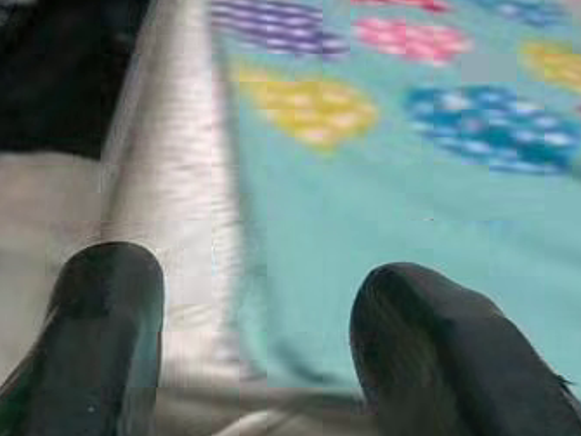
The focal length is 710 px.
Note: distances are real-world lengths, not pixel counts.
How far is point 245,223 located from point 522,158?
0.258 metres

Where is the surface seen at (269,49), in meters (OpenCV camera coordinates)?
(-0.020, -0.154, 0.649)

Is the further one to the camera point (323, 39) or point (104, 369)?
point (323, 39)

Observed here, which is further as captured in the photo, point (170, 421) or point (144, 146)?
point (144, 146)

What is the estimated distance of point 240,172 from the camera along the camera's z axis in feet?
1.553

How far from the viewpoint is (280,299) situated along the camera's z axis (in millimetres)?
377

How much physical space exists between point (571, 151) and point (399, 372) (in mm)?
535

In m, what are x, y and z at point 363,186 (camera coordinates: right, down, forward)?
(0.049, -0.022, 0.491)

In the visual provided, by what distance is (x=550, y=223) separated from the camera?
0.504m

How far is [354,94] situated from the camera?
0.607 metres

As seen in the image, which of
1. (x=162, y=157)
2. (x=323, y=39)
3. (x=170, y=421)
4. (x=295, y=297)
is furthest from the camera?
(x=323, y=39)

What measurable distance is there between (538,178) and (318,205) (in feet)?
0.640

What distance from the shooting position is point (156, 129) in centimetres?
51.6

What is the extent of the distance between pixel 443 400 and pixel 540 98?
664 mm

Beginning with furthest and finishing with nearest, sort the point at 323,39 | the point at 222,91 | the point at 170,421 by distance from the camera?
the point at 323,39
the point at 222,91
the point at 170,421

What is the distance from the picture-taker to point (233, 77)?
1.919ft

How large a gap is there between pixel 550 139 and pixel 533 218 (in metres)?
0.111

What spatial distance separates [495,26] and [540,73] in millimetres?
122

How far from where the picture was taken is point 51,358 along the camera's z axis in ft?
0.221

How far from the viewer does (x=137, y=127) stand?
53.6 cm

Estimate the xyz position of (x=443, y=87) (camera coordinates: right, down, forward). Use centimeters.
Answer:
(13.6, -11.8, 65.6)

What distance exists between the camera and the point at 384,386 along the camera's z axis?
96mm

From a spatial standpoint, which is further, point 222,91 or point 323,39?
point 323,39
